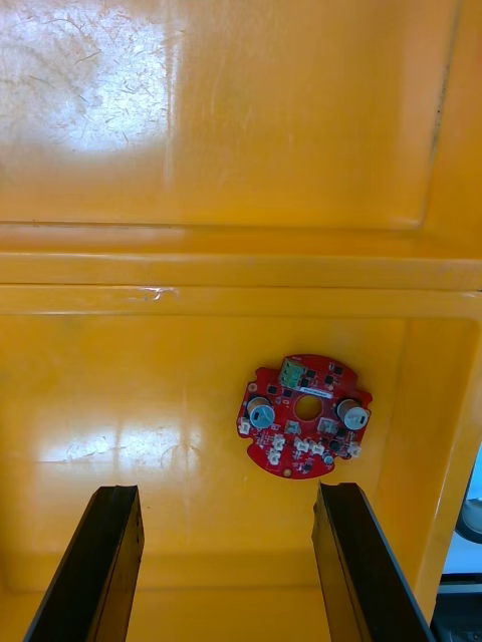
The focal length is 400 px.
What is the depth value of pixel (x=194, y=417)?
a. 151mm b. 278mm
b. 278mm
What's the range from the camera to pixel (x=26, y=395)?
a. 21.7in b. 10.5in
b. 10.5in
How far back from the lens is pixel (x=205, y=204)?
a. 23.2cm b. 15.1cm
a. 23.2cm
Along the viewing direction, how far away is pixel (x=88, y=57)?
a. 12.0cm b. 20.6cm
b. 20.6cm
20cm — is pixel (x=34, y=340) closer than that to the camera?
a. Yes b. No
b. No
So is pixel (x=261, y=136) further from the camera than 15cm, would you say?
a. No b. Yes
b. Yes
